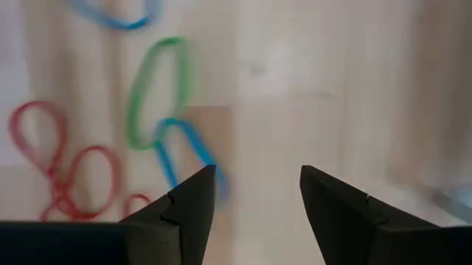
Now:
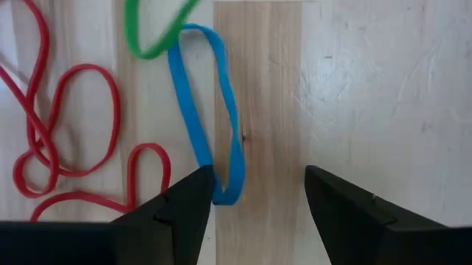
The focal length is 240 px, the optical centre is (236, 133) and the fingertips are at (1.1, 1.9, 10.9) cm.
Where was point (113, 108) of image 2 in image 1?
[111, 175]
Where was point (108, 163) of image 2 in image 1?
[108, 209]
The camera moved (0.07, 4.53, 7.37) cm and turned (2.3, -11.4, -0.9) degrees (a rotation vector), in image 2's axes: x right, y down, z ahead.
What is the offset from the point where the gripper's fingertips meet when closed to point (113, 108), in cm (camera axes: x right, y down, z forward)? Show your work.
Match in image 1: (111, 175)
Lens distortion: small
Corrected for the turn = (111, 175) rotated by (-2.3, 11.4, 0.9) degrees = (165, 180)
Shift in y = 180 − 108 = 72 px
Pixels from centre = 180 − 133 = 47 px
Depth = (focal length × move down − pixels from centre × move ahead) / shift = (240 × 4.53 − 47 × 7.37) / 72 = (1087.2 − 346.39) / 72 = 740.81 / 72 = 10.3 cm
Right of the camera = (x − centre x) × depth / focal length = (113 − 236) × 10.3 / 240 = -5.3 cm
Down from the camera = (y − centre y) × depth / focal length = (108 − 133) × 10.3 / 240 = -1.1 cm
Offset = (right, down, depth) − fingertips = (-5.3, -1.1, 10.3) − (1.1, 1.9, 10.9) = (-6.4, -3.0, -0.6) cm
Between the fingers? no
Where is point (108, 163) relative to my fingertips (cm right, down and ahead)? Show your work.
Match in image 1: (108, 209)
Lens distortion: small
Corrected for the turn = (108, 209) rotated by (-2.3, 11.4, 0.9) degrees = (162, 212)
Shift in x = 162 − 108 = 54 px
Pixels from centre = 162 − 236 = -74 px
Depth = (focal length × move right − pixels from centre × move ahead) / shift = (240 × 0.07 − (-74) × 7.37) / 54 = (16.8 − (-545.38)) / 54 = 562.18 / 54 = 10.4 cm
Right of the camera = (x − centre x) × depth / focal length = (108 − 236) × 10.4 / 240 = -5.5 cm
Down from the camera = (y − centre y) × depth / focal length = (163 − 133) × 10.4 / 240 = 1.3 cm
Offset = (right, down, depth) − fingertips = (-5.5, 1.3, 10.4) − (1.1, 1.9, 10.9) = (-6.6, -0.6, -0.5) cm
Between the fingers? no
